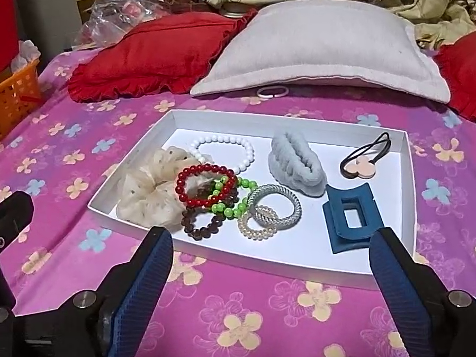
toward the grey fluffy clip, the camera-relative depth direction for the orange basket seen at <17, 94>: closer
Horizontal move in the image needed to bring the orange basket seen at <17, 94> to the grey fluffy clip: right.
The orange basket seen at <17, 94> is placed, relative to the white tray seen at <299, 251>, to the left in this shot.
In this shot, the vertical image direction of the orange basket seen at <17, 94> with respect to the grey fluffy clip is up.
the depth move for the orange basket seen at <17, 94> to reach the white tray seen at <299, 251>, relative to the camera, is closer
